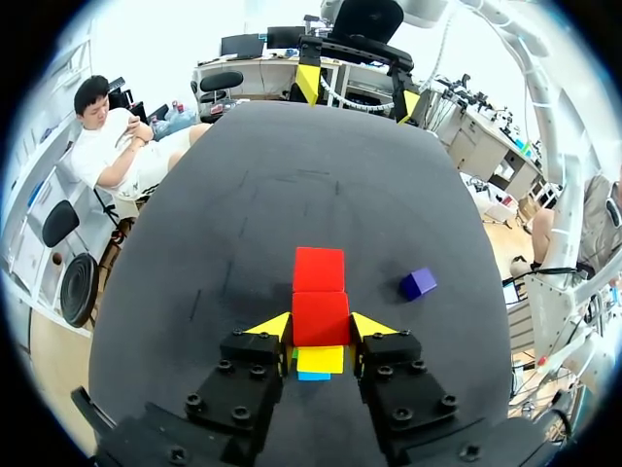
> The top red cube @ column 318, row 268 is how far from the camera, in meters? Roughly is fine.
around 0.12 meters
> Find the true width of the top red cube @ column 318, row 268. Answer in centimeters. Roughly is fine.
around 3 centimeters
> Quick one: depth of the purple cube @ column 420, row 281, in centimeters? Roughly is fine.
around 23 centimeters
